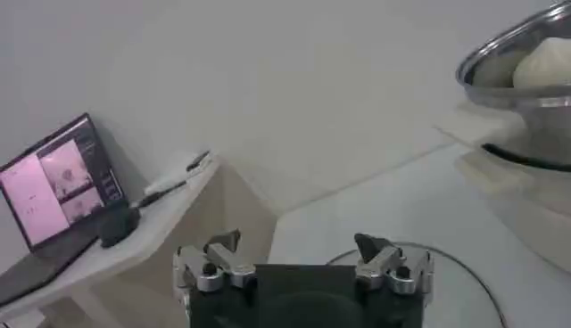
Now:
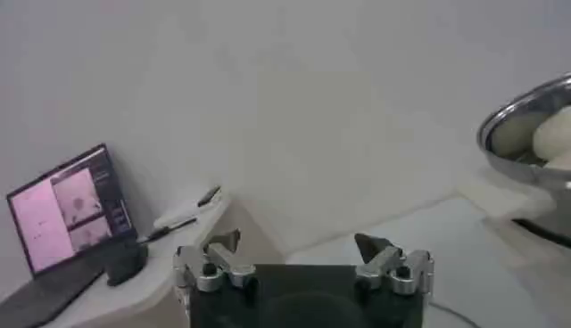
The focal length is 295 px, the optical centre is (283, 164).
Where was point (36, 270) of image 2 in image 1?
[32, 243]
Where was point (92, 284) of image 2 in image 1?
[87, 249]
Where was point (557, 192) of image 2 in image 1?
[530, 113]
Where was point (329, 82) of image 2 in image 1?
[312, 36]
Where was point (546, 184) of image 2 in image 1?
[520, 106]
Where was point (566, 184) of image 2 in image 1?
[540, 102]
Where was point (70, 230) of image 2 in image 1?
[61, 202]
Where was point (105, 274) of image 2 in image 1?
[99, 239]
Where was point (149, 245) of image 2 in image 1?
[140, 210]
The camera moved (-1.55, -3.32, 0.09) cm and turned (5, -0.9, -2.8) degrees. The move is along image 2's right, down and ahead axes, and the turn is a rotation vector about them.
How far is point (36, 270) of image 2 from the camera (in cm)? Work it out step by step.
Match in image 1: (32, 243)
Lens distortion: small
With the camera's turn undone = (32, 243) rotated by (-5, 0.9, 2.8) degrees = (29, 257)
Disparity in y = 257 - 270 = -13 px
Pixels from centre = 257 - 164 = 93 px
Depth = (focal length * move down - pixels from centre * move ahead) / disparity = (295 * (-3.32) - 93 * 0.09) / (-13) = (-979.4 - 8.37) / (-13) = -987.77 / (-13) = 76.0 cm
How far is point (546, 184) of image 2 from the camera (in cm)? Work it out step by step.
Match in image 1: (520, 106)
Lens distortion: small
With the camera's turn undone = (520, 106) rotated by (-5, 0.9, 2.8) degrees = (527, 143)
Disparity in y = 143 - 184 = -41 px
Pixels from centre = 143 - 164 = -21 px
Depth = (focal length * move down - pixels from centre * move ahead) / disparity = (295 * (-3.32) - (-21) * 0.09) / (-41) = (-979.4 - (-1.89)) / (-41) = -977.51 / (-41) = 23.8 cm
